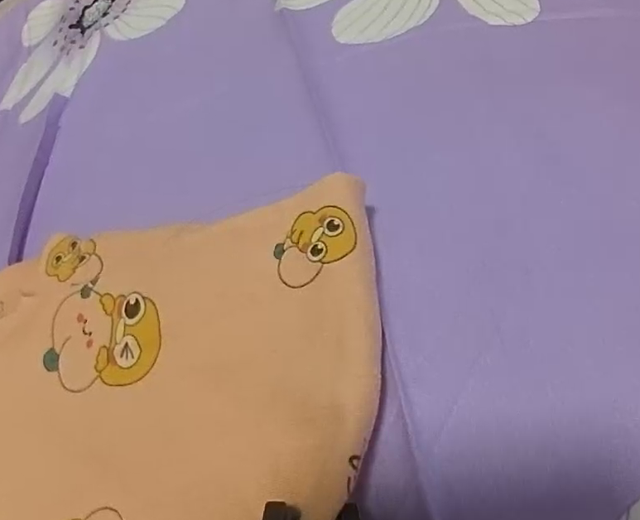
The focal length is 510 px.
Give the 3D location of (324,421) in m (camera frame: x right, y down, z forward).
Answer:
(0.001, 0.038, 0.117)

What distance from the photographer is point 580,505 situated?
0.093 m

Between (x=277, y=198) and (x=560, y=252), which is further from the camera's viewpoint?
(x=277, y=198)

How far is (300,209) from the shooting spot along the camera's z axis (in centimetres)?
16.0

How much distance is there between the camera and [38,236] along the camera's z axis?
0.744 feet

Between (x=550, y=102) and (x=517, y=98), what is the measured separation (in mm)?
15

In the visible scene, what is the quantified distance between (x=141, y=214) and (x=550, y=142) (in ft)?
0.544

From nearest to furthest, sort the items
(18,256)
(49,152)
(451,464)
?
(451,464)
(18,256)
(49,152)

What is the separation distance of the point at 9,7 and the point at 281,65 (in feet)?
1.523

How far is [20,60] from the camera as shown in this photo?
447 mm

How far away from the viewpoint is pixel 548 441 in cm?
10.6

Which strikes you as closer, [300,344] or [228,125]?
[300,344]

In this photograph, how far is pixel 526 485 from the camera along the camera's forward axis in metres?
0.100

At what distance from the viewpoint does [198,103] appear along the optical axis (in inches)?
10.31

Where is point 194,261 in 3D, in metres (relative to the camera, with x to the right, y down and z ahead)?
(-0.040, -0.001, 0.162)

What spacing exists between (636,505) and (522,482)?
2.9cm

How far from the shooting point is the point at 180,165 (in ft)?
0.741

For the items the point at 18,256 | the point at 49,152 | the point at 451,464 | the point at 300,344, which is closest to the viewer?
the point at 451,464

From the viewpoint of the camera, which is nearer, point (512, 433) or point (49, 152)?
point (512, 433)

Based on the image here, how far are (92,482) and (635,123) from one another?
0.766ft

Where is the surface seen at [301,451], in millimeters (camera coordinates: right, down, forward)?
(-4, 44, 112)

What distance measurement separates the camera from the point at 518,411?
113 millimetres

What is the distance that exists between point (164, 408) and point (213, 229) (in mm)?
63
